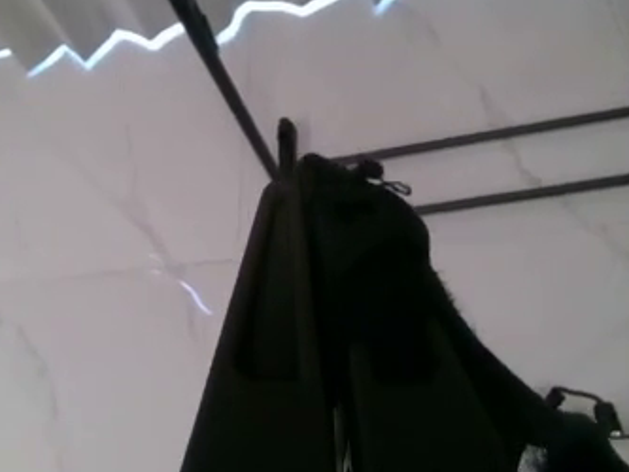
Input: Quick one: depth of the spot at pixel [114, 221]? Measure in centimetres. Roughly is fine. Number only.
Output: 133
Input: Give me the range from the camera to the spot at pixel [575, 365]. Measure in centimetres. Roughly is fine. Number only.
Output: 102
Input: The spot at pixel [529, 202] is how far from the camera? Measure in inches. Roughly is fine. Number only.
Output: 45
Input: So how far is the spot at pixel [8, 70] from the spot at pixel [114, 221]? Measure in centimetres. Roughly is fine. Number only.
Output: 68
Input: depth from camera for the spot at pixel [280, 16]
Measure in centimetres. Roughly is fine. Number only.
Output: 151
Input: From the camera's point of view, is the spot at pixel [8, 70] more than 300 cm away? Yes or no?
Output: No
